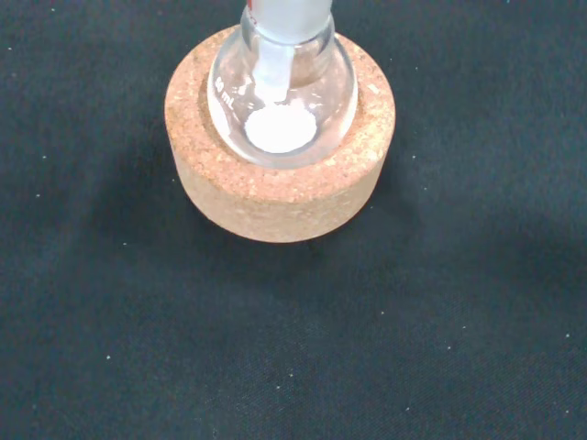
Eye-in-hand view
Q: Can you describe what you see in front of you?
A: A clear glass flask sits in a speckled tan cork ring on a dark surface dotted with small light specks.
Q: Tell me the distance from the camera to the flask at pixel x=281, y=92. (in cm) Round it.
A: 17 centimeters
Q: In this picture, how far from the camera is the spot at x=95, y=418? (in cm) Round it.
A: 17 centimeters
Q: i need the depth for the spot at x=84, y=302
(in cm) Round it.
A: 18 centimeters
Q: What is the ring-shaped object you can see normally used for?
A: It is used to keep round-bottomed vessels steady and upright.
